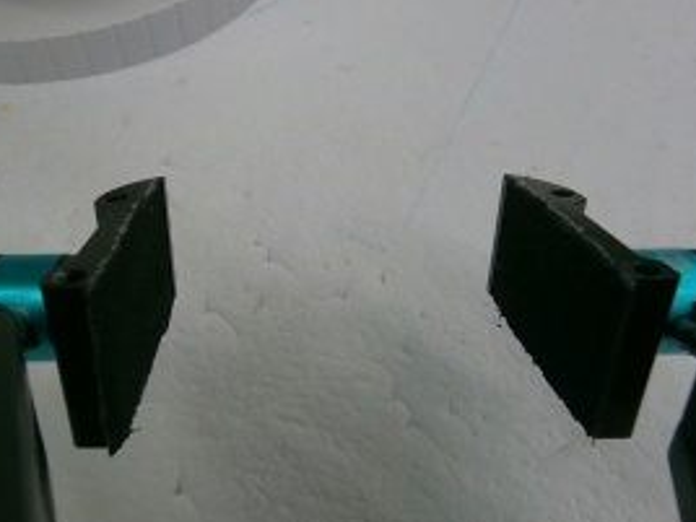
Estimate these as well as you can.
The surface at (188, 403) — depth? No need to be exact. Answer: 11 centimeters
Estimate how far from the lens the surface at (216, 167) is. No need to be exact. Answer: 15 centimeters
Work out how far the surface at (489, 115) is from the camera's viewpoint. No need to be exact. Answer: 17 centimeters
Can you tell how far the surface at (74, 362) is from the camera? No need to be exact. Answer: 7 centimeters
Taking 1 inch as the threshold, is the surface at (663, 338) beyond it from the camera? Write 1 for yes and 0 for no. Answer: 1
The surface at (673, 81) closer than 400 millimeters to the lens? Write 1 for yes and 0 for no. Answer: 1
